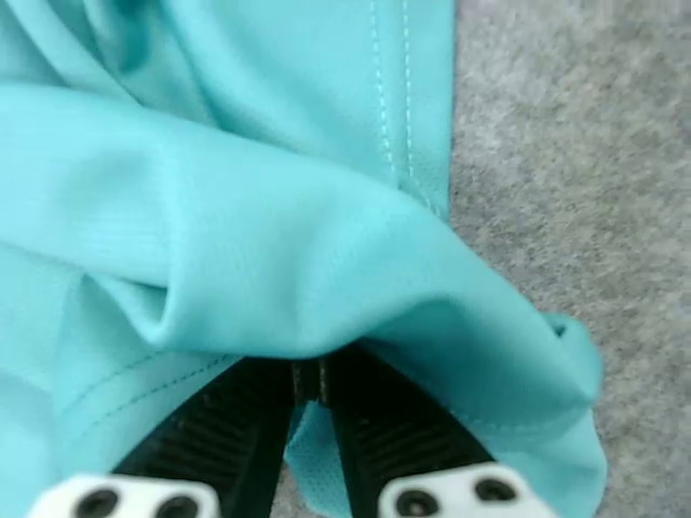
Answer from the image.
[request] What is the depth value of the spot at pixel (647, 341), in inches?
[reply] Around 4.8 inches.
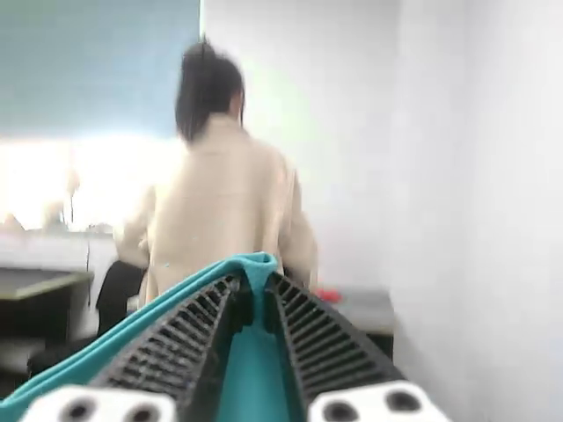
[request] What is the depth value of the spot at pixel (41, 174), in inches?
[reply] Around 57.0 inches.
